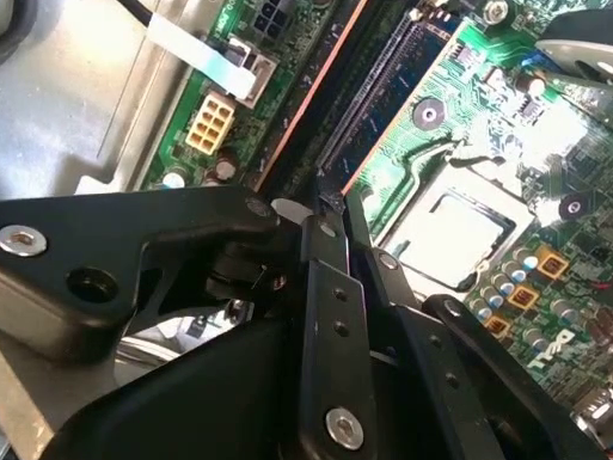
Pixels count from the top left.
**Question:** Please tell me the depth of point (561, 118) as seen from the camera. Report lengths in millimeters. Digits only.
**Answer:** 174

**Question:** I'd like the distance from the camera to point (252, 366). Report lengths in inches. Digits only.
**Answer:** 3.0

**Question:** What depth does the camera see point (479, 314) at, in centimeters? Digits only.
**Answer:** 20.6

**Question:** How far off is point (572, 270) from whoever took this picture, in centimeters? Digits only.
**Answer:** 20.4

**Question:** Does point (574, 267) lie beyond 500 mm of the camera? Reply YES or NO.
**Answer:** NO

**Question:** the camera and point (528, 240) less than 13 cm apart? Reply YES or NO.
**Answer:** NO

